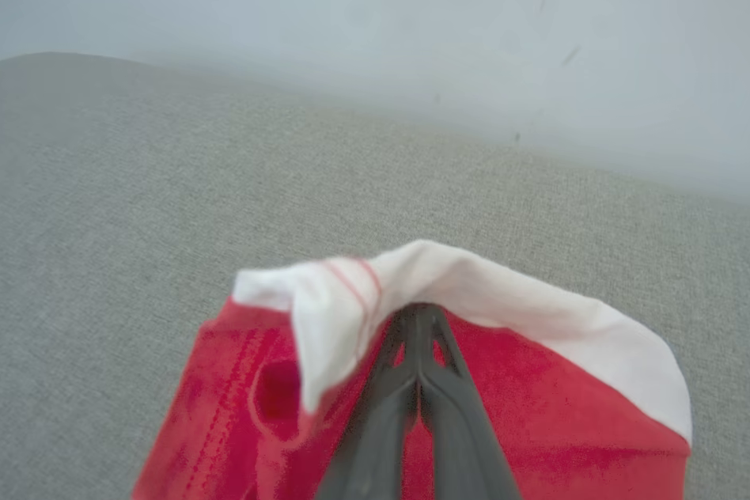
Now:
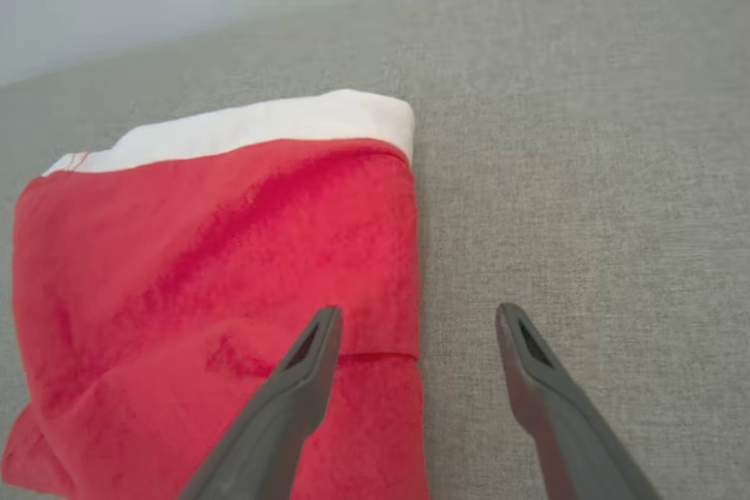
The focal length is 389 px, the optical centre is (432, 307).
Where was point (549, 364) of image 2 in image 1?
on the gripper
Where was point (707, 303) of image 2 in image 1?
out of view
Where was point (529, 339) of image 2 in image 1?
on the gripper
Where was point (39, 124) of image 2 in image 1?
[173, 144]
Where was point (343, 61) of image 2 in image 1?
[542, 238]
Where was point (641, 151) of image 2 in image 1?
out of view
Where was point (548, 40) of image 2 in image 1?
out of view
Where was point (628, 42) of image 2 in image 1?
out of view
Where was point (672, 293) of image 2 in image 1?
out of view
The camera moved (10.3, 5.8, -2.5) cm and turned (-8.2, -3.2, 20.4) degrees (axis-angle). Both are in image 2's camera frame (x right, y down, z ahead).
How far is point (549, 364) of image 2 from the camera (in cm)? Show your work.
In image 1: it moves with the camera, so can't triangulate
Estimated depth ~ 9.0 cm
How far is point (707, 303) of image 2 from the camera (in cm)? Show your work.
In image 1: out of view, so can't triangulate
Estimated depth ~ 14.0 cm
